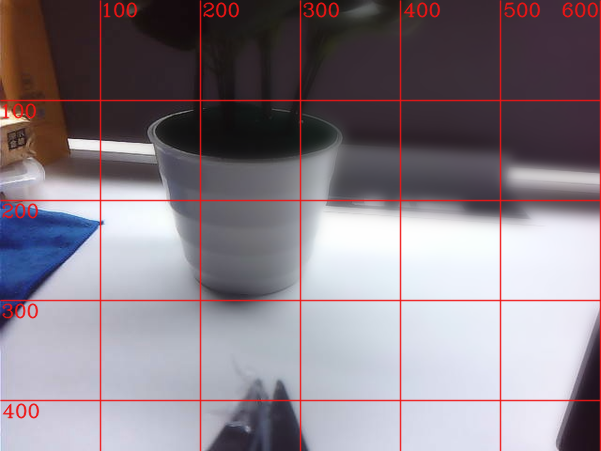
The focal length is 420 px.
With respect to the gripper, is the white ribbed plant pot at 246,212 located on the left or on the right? left
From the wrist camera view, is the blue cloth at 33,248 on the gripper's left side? yes
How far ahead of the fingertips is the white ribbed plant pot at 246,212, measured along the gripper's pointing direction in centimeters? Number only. 22.1
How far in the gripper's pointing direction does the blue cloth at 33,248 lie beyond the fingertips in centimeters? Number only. 29.4
